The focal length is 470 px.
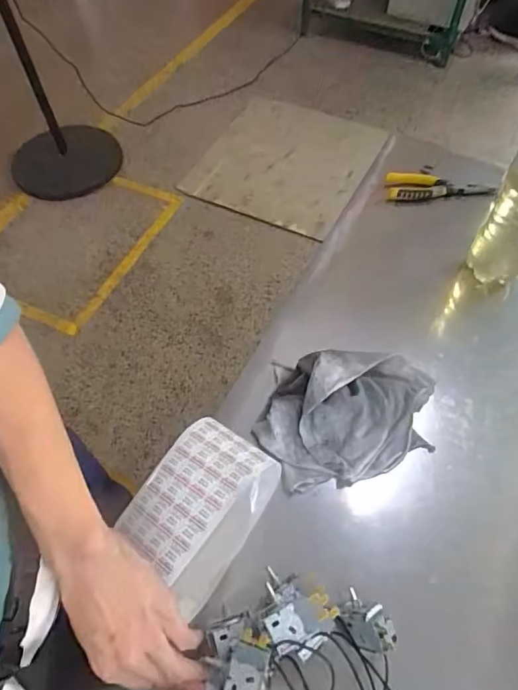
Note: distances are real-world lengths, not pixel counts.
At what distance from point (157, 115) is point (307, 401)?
2187 millimetres

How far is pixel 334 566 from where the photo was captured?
525 mm

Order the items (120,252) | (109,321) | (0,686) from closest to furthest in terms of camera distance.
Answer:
(0,686) → (109,321) → (120,252)

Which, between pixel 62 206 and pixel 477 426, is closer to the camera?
pixel 477 426

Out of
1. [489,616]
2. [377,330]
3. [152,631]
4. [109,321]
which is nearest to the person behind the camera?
[152,631]

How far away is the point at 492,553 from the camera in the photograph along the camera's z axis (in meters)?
0.505

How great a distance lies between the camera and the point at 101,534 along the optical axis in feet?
1.202

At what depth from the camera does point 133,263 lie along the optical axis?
174.3 centimetres

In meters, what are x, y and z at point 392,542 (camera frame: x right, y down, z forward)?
(0.150, 0.223, 0.529)

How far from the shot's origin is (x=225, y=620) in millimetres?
429

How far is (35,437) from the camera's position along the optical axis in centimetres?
34.7

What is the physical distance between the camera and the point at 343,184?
75.94 inches

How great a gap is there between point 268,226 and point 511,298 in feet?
4.054

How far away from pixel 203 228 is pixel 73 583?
1.642 meters

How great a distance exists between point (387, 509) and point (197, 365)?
1.055 meters

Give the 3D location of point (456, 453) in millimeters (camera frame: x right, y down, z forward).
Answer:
(239, 131, 569)

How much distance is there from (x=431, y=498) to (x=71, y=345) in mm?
1292

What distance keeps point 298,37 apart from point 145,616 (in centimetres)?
280.5

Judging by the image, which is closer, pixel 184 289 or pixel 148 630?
pixel 148 630

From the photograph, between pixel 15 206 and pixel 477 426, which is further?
pixel 15 206

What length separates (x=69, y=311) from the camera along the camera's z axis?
65.05 inches

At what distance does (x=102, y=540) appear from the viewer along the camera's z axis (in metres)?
0.365

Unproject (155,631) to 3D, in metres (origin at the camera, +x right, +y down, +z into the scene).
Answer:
(-0.083, 0.230, 0.378)
